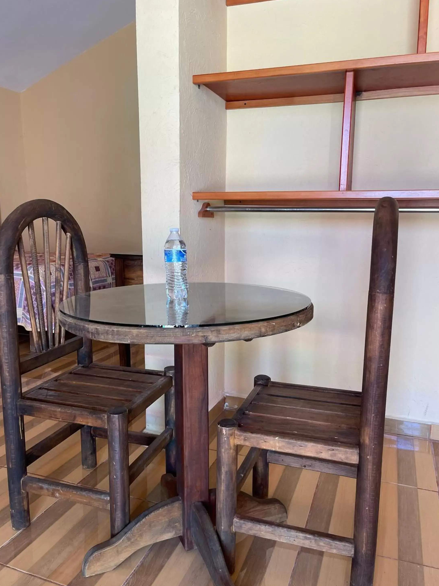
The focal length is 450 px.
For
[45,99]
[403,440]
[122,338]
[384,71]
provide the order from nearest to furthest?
[122,338]
[384,71]
[403,440]
[45,99]

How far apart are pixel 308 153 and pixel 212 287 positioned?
1.01 m

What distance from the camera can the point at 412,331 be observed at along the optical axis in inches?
84.9

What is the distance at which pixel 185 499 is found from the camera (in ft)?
4.58

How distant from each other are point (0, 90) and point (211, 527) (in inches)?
206

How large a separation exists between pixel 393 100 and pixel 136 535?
6.70 ft

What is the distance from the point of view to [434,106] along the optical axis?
199cm

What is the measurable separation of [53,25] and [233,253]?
10.7ft

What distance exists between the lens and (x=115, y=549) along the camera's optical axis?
1.31m

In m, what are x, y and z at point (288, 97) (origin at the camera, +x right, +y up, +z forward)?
(0.34, 0.96, 2.20)

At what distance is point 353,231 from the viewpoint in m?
2.19

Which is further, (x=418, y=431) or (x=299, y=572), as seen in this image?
(x=418, y=431)

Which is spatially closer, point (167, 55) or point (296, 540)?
point (296, 540)

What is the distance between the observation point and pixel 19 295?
10.5 feet

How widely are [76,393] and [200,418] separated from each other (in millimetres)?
453

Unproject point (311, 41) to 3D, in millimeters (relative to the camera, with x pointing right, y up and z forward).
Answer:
(440, 1207, 2149)

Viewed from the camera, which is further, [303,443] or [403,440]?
[403,440]

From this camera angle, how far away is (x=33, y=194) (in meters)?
5.37

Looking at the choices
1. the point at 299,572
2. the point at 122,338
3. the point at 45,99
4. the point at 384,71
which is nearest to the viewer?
the point at 122,338

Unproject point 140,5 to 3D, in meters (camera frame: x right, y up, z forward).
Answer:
(-0.33, 1.18, 1.84)

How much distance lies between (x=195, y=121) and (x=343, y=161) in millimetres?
678

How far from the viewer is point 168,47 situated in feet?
5.97

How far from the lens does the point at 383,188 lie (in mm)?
2112
